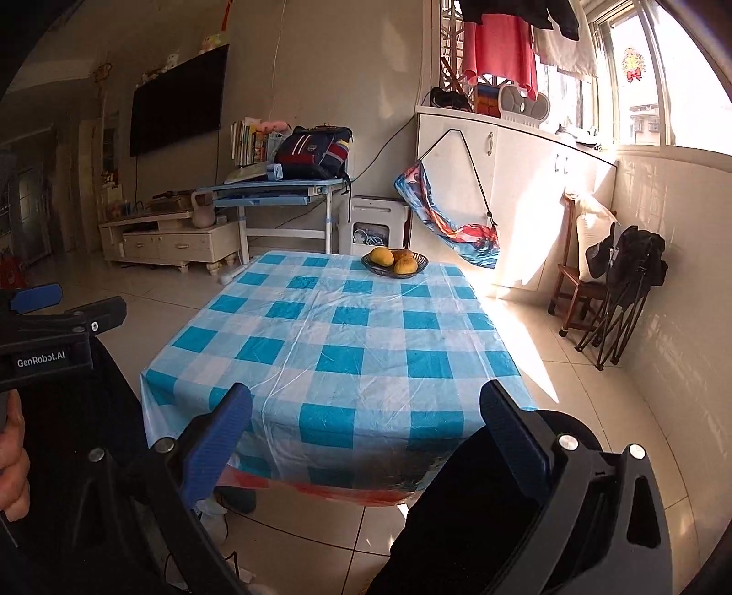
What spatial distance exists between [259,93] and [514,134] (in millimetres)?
1581

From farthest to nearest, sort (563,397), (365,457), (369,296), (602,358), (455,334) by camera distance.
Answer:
(602,358) → (563,397) → (369,296) → (455,334) → (365,457)

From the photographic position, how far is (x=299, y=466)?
0.284 metres

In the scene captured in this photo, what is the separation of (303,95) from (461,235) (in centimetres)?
129.3

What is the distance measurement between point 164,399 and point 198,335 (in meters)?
0.115

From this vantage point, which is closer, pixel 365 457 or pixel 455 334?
pixel 365 457

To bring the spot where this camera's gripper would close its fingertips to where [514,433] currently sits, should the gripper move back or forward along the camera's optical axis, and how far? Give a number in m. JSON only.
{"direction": "back", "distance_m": 0.051}

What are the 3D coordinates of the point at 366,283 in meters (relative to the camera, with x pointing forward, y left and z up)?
(0.554, 0.001, 0.046)

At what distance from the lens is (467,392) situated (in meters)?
0.291

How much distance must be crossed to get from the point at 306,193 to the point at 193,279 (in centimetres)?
96.5

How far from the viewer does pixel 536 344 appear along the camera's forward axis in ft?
3.671

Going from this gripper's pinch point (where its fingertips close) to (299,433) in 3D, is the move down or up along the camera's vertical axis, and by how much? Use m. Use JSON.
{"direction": "down", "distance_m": 0.092}

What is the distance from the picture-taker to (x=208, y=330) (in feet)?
1.233

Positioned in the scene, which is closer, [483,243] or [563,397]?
[563,397]

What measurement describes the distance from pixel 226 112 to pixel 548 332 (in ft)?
7.992

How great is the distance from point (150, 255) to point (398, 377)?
85.66 inches

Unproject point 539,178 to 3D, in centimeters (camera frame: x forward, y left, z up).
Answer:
(115.2, -90.2, 67.1)

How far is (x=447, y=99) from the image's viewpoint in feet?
4.144

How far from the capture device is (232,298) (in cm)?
47.1

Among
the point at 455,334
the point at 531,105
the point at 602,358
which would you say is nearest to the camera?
the point at 455,334

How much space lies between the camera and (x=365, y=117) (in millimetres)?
1387

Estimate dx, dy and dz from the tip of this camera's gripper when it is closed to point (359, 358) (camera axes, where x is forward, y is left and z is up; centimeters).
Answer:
(22.0, 1.0, -2.7)

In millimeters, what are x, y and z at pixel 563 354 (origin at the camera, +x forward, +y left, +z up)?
(1047, -901, -217)

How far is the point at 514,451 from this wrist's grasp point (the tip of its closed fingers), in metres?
0.073

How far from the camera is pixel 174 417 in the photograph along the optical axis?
11.07 inches

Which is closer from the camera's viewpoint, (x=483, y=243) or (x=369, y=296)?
(x=369, y=296)

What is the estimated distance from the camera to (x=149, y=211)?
5.443 ft
